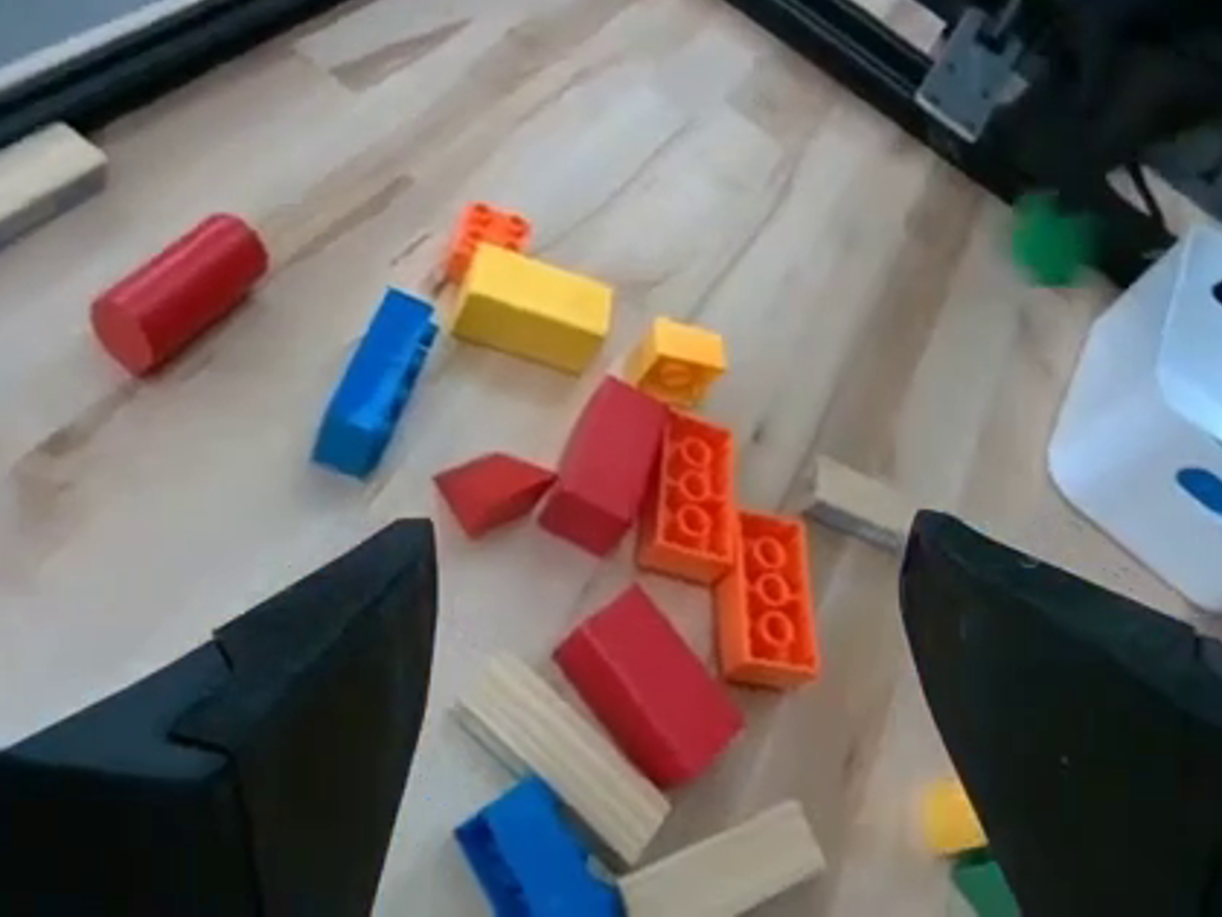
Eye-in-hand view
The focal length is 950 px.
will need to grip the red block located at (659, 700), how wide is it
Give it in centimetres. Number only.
3.7
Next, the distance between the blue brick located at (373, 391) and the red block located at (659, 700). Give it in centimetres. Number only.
14.3
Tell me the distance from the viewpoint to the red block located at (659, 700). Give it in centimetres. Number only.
31.1
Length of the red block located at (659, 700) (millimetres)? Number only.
60
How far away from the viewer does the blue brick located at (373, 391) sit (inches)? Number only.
13.0
